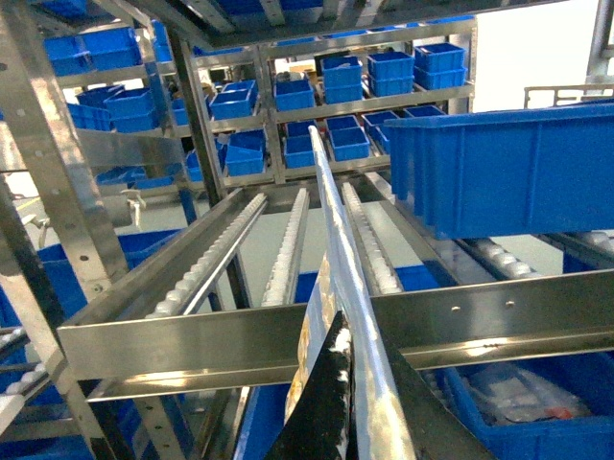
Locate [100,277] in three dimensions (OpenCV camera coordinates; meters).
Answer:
(-0.321, 0.059, 0.570)

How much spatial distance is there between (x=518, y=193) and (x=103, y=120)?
1.05 m

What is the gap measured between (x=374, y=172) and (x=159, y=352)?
1024 mm

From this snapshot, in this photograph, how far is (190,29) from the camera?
92.5 centimetres

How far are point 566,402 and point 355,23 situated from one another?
1139 mm

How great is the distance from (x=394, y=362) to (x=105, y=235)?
60.3cm

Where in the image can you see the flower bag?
(335, 278)

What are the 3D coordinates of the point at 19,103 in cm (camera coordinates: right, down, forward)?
(-36.1, -16.5, 46.5)

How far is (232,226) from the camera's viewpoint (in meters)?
0.95

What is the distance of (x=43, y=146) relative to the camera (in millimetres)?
489

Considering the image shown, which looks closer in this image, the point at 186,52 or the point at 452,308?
the point at 452,308

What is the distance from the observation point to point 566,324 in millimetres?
438

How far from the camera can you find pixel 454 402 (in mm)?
892

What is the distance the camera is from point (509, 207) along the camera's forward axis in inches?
21.51

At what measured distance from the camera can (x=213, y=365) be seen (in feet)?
1.52

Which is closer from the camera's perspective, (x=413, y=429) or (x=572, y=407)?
(x=413, y=429)

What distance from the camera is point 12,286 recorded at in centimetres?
53.2

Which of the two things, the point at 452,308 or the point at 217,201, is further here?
the point at 217,201
